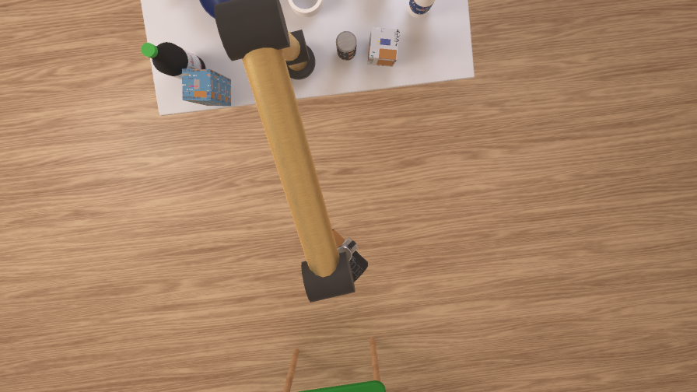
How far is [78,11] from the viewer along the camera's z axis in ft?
7.213

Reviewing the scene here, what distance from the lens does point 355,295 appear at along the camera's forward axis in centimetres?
235.9

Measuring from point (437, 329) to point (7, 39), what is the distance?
244.2cm

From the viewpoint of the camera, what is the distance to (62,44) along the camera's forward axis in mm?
2216

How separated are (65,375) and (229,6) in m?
2.475

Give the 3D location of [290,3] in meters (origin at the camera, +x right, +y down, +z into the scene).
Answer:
(-0.155, -0.514, 1.285)

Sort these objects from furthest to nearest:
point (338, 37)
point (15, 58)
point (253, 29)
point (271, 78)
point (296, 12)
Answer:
1. point (15, 58)
2. point (296, 12)
3. point (338, 37)
4. point (271, 78)
5. point (253, 29)

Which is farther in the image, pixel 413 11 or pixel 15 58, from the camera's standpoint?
pixel 15 58

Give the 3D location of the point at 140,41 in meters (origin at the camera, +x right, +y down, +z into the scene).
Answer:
(-0.957, -0.710, 2.214)

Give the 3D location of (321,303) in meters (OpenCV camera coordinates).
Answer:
(-0.132, 0.529, 2.364)

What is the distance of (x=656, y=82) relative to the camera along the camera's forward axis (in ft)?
7.330

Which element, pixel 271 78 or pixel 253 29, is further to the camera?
pixel 271 78

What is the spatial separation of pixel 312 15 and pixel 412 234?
1.276 m

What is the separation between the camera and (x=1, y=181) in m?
2.293

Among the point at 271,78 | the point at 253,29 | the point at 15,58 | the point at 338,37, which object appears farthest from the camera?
the point at 15,58

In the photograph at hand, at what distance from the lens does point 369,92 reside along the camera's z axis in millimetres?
2241

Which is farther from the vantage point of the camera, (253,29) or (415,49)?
(415,49)

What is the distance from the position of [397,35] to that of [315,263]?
68.9 cm

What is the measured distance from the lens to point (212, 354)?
2.396 metres

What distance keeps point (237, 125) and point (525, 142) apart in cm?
135.6

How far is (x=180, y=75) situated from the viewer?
121.5 centimetres

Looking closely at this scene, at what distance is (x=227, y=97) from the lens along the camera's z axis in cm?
132.4

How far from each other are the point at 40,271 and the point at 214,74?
1.774 metres
